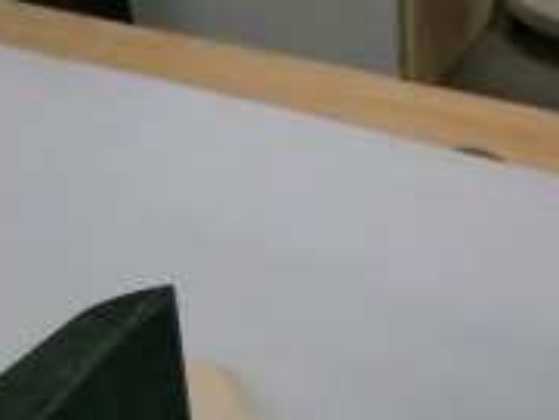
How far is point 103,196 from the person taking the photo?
1.186 ft

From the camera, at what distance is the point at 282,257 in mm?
305

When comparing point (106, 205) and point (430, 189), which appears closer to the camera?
point (430, 189)

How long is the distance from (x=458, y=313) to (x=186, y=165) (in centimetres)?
17.7

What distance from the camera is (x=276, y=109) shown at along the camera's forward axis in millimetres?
410

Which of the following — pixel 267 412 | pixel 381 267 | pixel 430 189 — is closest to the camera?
pixel 267 412

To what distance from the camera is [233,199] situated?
34.5 cm

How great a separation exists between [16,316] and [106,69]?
0.224 meters

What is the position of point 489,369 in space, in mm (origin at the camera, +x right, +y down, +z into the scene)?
(77, 59, 237)

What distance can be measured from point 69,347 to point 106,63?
474 mm

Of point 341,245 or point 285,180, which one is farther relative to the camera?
point 285,180

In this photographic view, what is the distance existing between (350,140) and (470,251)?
0.365 ft

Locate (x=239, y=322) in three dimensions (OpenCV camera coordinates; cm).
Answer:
(-1.5, 4.5, 27.6)

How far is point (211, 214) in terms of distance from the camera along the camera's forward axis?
338 millimetres

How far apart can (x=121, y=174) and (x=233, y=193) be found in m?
0.064

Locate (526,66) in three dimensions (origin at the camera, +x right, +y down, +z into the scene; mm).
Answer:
(660, -391, 1750)

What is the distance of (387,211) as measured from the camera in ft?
1.052

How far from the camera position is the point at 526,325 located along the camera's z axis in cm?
25.0

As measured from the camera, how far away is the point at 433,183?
0.334 m

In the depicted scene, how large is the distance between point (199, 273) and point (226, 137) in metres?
0.110

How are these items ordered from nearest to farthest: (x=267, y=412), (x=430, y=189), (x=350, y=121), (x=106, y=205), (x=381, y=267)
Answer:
1. (x=267, y=412)
2. (x=381, y=267)
3. (x=430, y=189)
4. (x=106, y=205)
5. (x=350, y=121)

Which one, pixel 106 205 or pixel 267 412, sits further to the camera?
pixel 106 205

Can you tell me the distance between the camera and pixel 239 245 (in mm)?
315
